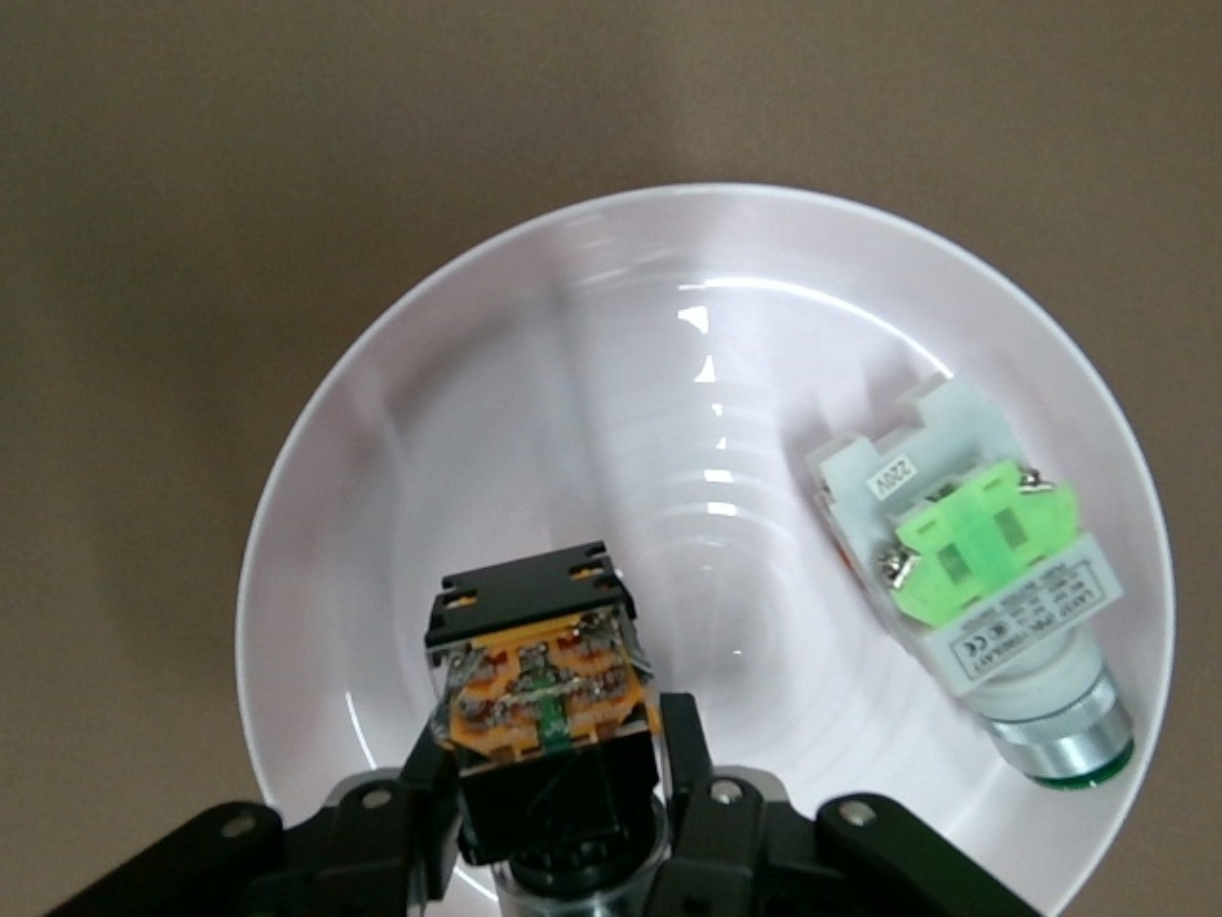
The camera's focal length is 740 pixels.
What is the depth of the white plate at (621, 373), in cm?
14.2
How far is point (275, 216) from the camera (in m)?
0.144
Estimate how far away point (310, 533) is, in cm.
14.3
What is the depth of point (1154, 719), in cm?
14.7
